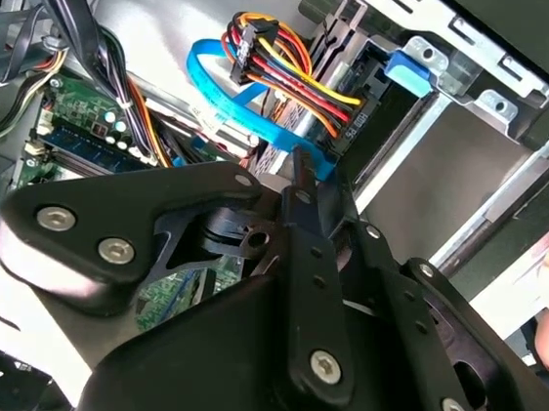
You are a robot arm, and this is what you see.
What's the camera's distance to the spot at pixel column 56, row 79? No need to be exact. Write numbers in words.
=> eleven inches
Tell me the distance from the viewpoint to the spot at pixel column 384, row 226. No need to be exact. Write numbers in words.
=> ten inches
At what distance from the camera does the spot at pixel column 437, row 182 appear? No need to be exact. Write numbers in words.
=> nine inches
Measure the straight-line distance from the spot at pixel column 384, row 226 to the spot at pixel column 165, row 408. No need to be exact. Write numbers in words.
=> nine inches
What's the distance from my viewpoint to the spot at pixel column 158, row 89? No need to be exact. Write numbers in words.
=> twelve inches
